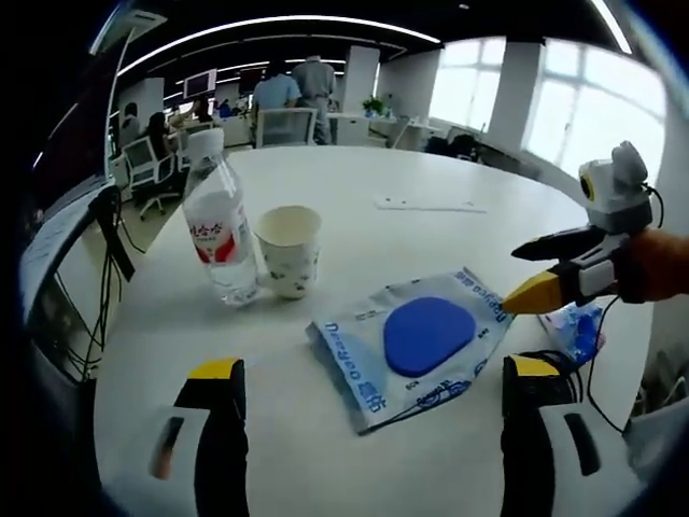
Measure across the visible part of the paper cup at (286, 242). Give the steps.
Actual size ≈ 9.8 cm
Edge pixels: (283, 298), (289, 206)
Size in pixels = √((289 - 283)² + (298 - 206)²) = 92 px
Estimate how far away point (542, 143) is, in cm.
181.6
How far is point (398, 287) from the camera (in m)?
0.256
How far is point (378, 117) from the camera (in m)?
2.657
